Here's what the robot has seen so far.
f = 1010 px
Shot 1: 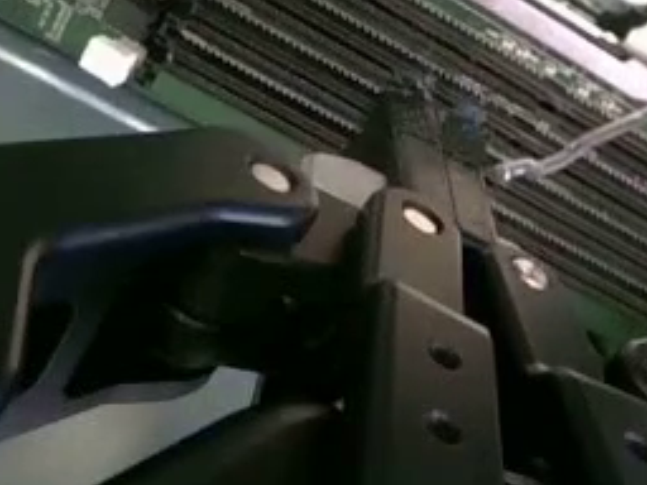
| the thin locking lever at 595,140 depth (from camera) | 0.200 m. |
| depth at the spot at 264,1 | 0.185 m. |
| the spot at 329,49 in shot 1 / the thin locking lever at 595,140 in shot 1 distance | 0.056 m. |
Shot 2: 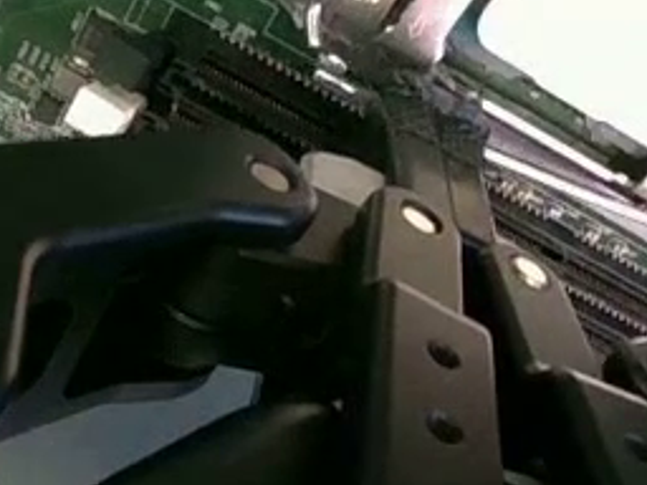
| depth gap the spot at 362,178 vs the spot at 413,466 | 0.058 m. |
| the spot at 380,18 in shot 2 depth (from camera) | 0.148 m. |
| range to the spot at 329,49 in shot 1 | 0.192 m. |
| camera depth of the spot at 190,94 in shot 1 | 0.200 m. |
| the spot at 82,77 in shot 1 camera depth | 0.198 m. |
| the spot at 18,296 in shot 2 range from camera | 0.079 m. |
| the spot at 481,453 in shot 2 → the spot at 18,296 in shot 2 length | 0.039 m. |
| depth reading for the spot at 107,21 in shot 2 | 0.153 m. |
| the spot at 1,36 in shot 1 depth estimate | 0.194 m. |
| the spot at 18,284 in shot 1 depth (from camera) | 0.081 m. |
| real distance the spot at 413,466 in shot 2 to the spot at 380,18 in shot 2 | 0.087 m. |
